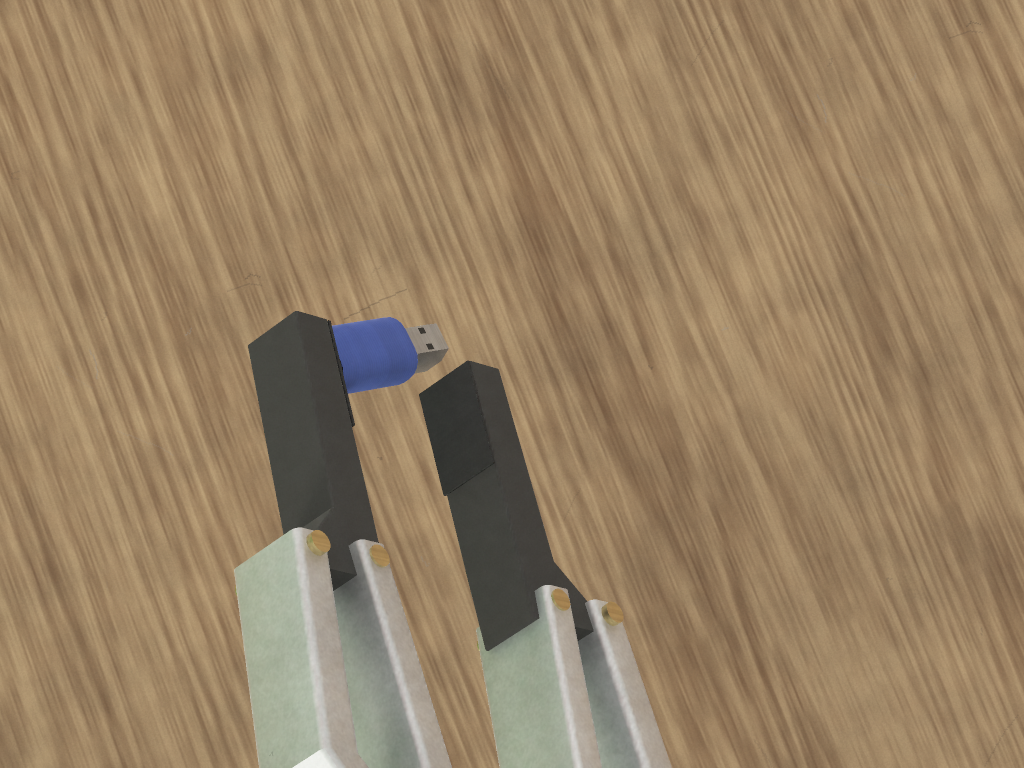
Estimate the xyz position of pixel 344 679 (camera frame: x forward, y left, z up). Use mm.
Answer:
(819, 30, -52)

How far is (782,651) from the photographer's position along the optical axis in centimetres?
219.3

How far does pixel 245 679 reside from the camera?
7.176 feet

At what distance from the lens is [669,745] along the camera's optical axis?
2.178 m

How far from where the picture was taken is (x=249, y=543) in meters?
2.209

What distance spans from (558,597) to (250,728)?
1.317m

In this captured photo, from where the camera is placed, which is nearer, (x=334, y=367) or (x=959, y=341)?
(x=334, y=367)

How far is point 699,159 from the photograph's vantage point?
2.272 m

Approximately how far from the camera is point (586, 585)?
2.203 meters

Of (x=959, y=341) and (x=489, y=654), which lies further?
(x=959, y=341)

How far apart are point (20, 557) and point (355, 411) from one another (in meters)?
0.175

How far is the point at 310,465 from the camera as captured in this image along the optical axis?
2.795 feet

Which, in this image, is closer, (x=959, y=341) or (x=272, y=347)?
(x=272, y=347)

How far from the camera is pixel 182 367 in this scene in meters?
2.237

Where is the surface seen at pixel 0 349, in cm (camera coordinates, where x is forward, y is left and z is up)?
(224.0, 24.8, 1.7)

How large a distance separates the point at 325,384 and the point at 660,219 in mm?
1408

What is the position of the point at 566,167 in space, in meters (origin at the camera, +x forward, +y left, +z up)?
(2.271, -0.027, 0.106)

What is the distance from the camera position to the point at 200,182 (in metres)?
2.268

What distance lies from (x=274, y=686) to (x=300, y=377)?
67 mm

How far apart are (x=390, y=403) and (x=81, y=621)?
0.182 metres

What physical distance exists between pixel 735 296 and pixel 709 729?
0.218 metres
